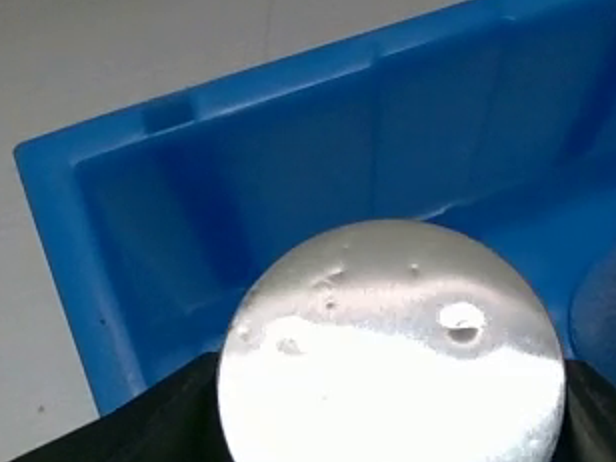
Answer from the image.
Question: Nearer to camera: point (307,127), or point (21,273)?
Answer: Point (307,127) is nearer.

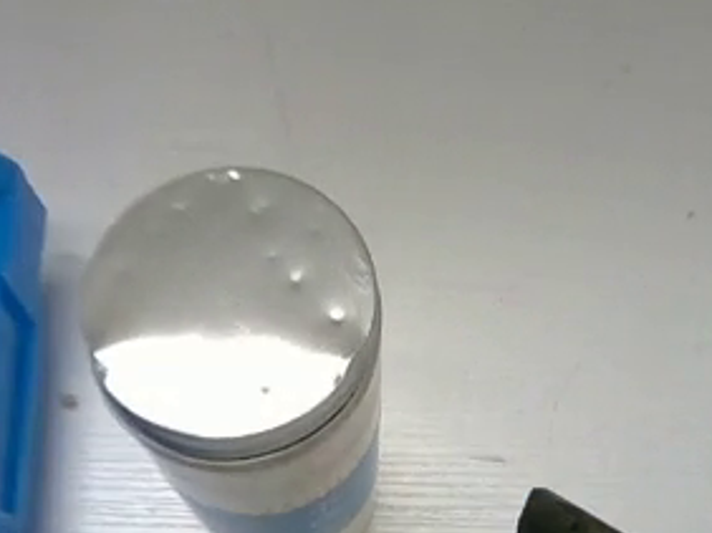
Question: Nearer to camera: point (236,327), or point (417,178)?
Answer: Point (236,327) is nearer.

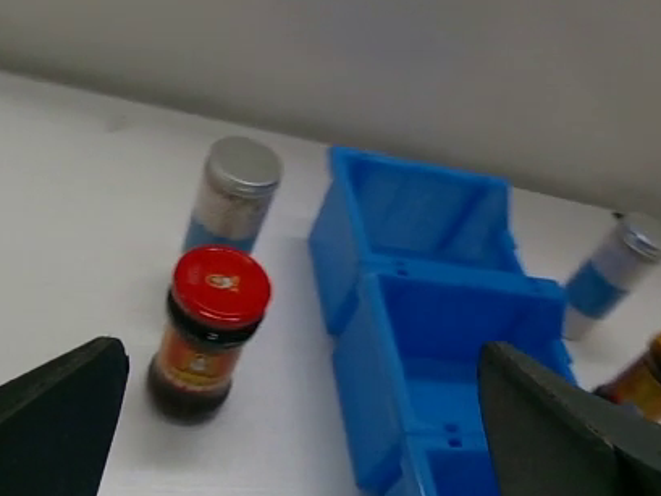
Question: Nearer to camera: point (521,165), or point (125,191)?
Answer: Point (125,191) is nearer.

